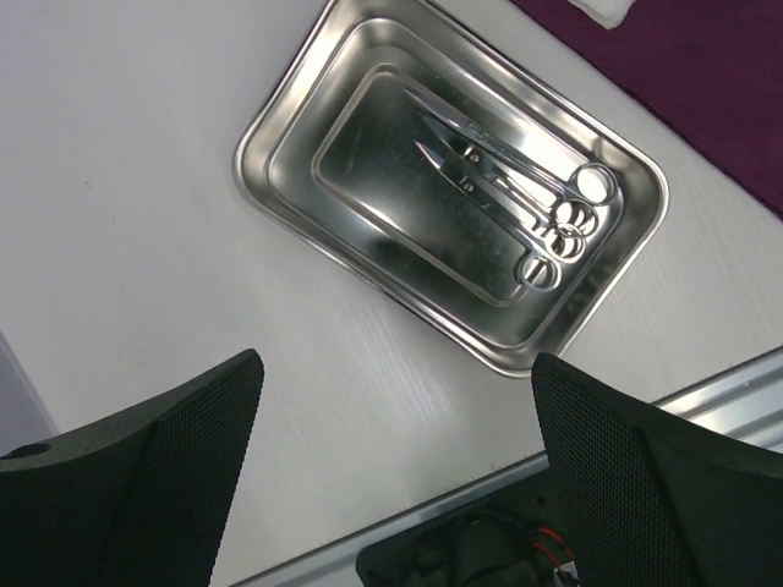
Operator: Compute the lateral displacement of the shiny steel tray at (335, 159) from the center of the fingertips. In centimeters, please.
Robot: 4.4 centimetres to the left
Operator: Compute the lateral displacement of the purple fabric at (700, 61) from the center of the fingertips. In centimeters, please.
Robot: 19.7 centimetres to the right
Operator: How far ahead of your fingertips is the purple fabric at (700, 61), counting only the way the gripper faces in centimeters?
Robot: 23.8 centimetres
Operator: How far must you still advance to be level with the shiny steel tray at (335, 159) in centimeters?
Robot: 20.3 centimetres
